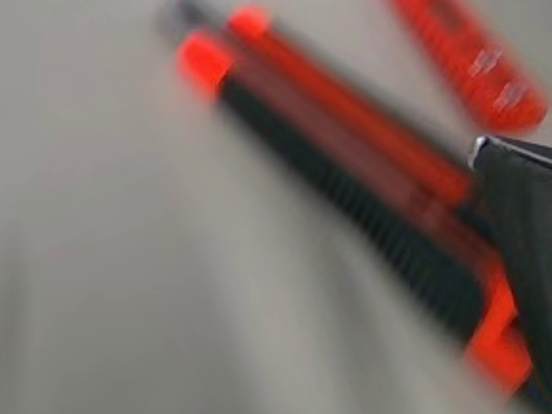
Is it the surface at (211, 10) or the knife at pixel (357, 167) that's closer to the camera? knife at pixel (357, 167)
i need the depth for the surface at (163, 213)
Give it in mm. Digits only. 171
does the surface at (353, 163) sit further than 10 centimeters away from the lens yes
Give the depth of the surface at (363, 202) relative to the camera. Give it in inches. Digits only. 7.1
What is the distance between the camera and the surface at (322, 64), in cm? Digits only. 20.6
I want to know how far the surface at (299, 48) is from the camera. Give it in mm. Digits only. 209
